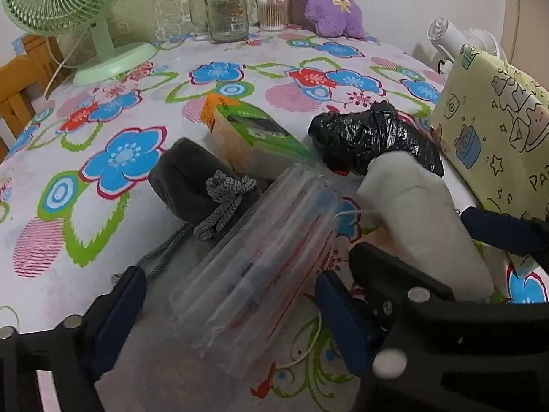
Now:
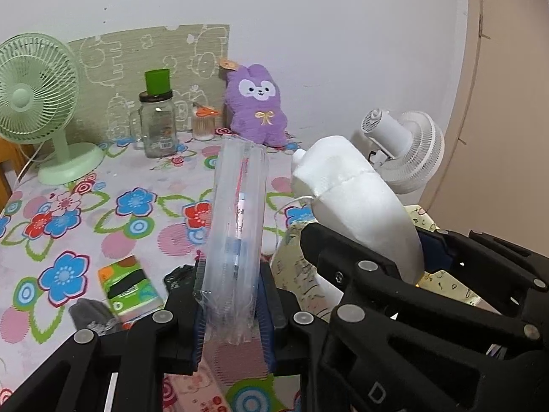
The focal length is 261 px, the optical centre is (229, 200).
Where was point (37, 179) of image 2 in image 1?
[72, 85]
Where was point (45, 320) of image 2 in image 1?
[92, 223]
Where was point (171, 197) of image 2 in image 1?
[264, 65]
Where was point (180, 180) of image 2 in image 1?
[267, 55]
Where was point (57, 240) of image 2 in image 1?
[109, 123]
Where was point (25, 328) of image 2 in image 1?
[55, 246]
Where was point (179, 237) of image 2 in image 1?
[294, 95]
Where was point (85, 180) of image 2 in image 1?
[138, 69]
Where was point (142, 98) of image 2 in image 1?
out of view
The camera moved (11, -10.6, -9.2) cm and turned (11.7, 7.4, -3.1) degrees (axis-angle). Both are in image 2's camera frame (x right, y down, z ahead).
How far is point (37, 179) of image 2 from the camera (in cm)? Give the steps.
In image 1: (72, 85)
Lens distortion: too large to triangulate
Estimated depth ≈ 48.4 cm
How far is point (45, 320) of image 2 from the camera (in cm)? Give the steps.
In image 1: (92, 223)
Lens distortion: too large to triangulate
Estimated depth ≈ 23.7 cm
